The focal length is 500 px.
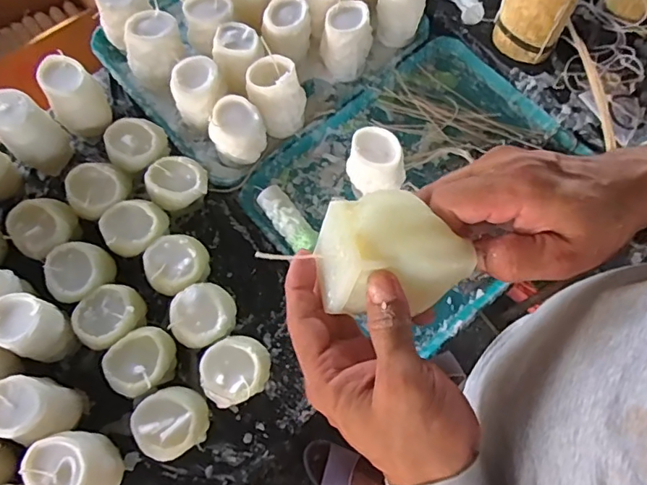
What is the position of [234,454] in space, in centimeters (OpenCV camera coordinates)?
(-10.3, 24.7, 58.2)

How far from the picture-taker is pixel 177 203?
2.114 feet

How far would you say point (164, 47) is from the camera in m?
0.677

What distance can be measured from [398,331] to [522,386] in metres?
0.088

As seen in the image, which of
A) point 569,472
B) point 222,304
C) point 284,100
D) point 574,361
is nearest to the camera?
point 569,472

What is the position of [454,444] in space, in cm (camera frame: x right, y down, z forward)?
(6.6, 10.1, 25.2)

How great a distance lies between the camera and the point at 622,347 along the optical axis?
25.4 centimetres

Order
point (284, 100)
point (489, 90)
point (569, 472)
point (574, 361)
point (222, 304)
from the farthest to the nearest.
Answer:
point (489, 90), point (284, 100), point (222, 304), point (574, 361), point (569, 472)

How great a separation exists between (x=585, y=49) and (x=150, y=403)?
0.743 meters

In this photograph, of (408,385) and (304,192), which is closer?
(408,385)

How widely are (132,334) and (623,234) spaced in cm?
49.3

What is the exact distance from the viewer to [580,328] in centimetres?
28.7

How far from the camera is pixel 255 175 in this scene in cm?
70.1

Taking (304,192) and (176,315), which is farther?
(304,192)

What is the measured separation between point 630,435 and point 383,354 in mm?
117

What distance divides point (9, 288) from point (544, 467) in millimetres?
558

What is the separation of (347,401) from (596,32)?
726mm

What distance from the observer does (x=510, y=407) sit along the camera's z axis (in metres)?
0.292

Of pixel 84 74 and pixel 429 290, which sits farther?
pixel 84 74

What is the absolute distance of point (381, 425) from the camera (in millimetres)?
255

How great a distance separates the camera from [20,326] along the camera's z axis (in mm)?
527

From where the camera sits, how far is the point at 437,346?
619mm

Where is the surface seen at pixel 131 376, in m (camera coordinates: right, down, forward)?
(-0.212, 0.147, 0.552)
